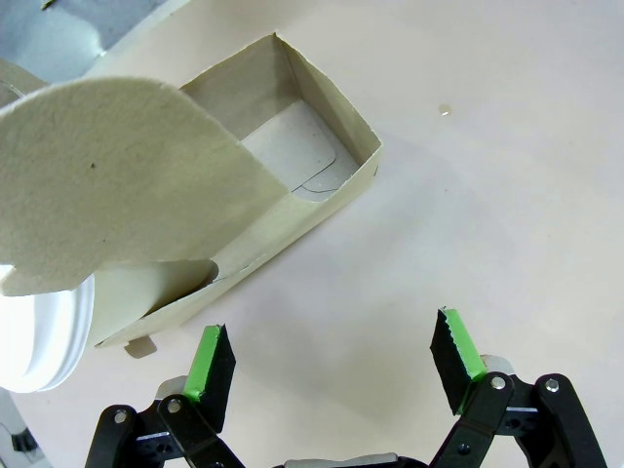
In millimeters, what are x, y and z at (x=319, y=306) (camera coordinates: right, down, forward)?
(5, 46, 240)

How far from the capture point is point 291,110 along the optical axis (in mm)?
250

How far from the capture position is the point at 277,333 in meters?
0.243

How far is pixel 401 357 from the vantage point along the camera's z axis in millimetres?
230

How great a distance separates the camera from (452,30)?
23.6cm

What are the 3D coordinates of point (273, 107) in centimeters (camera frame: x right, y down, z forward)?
(-2.8, -9.5, 24.2)

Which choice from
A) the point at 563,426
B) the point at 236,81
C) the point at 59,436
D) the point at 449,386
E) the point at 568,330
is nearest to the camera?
the point at 563,426

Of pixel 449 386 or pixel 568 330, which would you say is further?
pixel 568 330

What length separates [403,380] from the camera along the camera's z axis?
0.751 feet

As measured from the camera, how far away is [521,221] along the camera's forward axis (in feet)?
0.731

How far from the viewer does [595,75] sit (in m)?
0.215

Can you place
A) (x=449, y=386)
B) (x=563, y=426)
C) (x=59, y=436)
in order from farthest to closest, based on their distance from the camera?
(x=59, y=436) > (x=449, y=386) > (x=563, y=426)

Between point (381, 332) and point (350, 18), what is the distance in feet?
0.805

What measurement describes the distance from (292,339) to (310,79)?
17.2cm

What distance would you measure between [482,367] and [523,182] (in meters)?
0.183

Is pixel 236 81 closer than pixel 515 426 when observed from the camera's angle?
No

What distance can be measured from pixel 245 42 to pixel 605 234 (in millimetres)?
334

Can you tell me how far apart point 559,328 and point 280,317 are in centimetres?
21.0

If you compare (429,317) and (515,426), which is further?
(429,317)

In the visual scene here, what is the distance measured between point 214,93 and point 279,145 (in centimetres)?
7.2

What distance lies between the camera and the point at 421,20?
24.0 centimetres

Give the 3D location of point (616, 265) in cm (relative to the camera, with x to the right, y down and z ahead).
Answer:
(24.5, 2.1, 20.7)

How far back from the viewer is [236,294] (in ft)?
0.816
